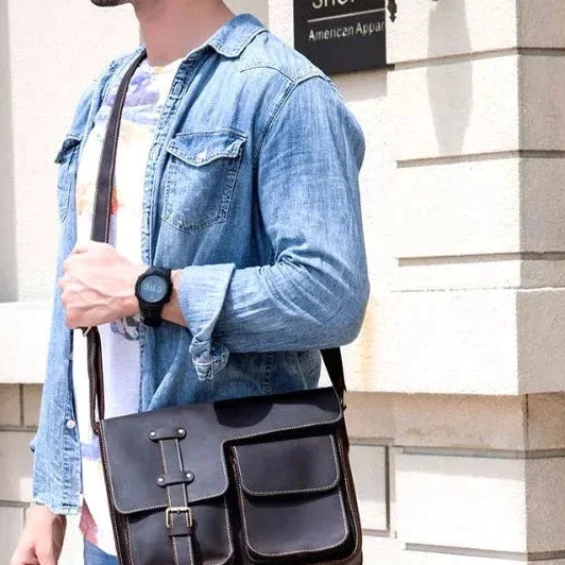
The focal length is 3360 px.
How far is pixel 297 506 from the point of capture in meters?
4.83

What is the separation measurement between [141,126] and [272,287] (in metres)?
0.48

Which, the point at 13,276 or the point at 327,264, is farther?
the point at 13,276

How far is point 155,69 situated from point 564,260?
3.82m

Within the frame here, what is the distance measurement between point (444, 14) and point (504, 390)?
1102 mm

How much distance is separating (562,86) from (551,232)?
38 cm

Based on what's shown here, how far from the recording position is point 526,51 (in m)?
8.76

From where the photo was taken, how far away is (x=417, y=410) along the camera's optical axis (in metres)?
9.26

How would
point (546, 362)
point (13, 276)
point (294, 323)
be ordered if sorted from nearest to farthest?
point (294, 323), point (546, 362), point (13, 276)

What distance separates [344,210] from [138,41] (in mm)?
6538

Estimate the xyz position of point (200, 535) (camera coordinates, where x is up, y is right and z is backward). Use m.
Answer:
(-0.36, -0.12, -4.76)

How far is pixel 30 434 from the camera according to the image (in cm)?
1208

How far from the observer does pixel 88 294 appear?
4800 millimetres

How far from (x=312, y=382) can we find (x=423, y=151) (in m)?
4.12

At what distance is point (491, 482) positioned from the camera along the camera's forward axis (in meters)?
8.94

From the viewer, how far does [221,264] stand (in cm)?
483

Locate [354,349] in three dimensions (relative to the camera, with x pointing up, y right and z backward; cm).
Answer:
(-19, 20, -935)

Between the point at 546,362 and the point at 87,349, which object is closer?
the point at 87,349

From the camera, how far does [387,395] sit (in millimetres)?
9644

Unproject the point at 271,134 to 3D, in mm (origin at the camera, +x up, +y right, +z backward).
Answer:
(213, -16, -4846)

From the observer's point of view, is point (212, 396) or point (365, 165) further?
point (365, 165)

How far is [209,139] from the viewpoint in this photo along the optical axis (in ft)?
16.0

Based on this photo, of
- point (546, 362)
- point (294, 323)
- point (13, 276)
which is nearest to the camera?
point (294, 323)
